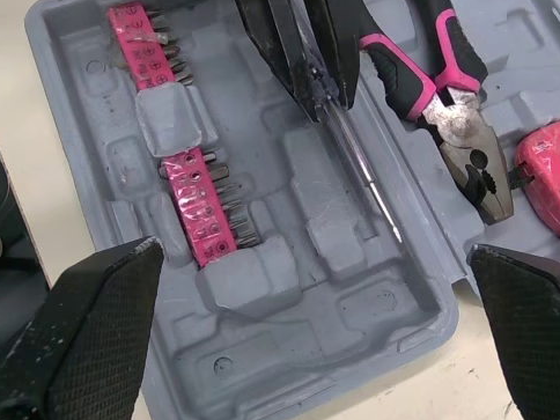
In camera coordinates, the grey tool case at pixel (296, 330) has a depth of 17.5 centimetres.
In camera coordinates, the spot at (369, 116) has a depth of 19.5 centimetres.
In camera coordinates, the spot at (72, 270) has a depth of 7.5 centimetres.
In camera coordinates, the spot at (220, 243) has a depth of 17.6 centimetres.
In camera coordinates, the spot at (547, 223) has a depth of 19.8 centimetres.
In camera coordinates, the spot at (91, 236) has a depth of 17.3 centimetres.
